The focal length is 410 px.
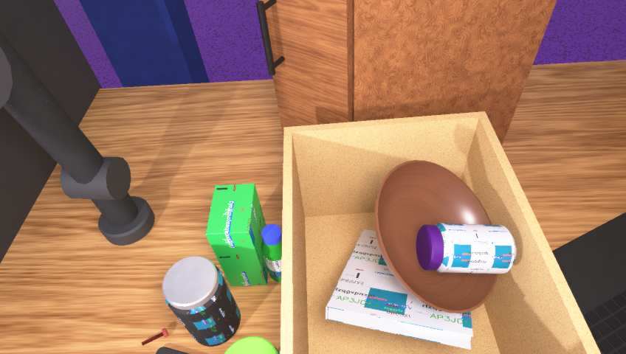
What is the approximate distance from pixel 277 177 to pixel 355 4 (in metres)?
0.414

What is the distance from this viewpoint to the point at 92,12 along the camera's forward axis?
160.2cm

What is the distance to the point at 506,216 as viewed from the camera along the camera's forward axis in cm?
53.8

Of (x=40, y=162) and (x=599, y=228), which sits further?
(x=40, y=162)

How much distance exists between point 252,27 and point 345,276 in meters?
2.472

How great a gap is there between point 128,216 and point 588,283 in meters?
0.775

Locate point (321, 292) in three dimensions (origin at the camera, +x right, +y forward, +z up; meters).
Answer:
(0.014, 0.678, -0.189)

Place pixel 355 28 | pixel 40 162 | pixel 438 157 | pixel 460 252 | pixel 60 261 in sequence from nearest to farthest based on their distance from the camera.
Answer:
pixel 460 252, pixel 355 28, pixel 438 157, pixel 60 261, pixel 40 162

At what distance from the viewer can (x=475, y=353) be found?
59.8 centimetres

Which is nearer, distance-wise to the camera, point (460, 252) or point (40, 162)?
point (460, 252)

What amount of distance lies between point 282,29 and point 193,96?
514 mm

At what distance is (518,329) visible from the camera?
529mm

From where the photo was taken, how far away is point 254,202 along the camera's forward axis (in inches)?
24.59

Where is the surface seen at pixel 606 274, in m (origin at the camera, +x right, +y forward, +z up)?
(0.462, 0.652, -0.154)

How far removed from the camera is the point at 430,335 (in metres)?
0.461

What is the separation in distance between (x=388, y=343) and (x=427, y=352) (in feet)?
0.186

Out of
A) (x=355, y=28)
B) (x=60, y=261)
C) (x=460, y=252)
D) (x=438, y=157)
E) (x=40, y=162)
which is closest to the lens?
(x=460, y=252)

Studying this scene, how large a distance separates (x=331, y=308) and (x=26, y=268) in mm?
602

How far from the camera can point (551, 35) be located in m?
2.412

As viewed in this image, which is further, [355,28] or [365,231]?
[365,231]

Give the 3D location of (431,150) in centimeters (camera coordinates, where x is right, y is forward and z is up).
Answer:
(18.8, 65.7, 4.1)

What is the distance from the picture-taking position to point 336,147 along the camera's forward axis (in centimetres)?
64.4

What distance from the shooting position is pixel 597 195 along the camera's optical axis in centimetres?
76.6
